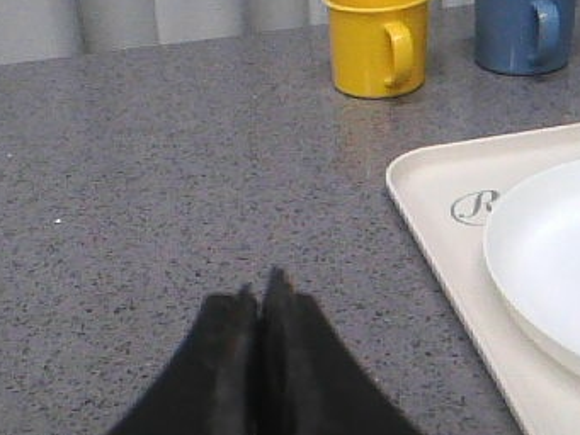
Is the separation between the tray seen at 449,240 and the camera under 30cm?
No.
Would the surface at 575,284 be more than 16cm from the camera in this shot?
Yes.
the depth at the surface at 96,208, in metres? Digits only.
0.490
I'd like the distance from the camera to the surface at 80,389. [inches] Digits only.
14.1
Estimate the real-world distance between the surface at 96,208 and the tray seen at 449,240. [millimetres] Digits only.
206
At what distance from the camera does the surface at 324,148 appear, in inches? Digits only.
21.0
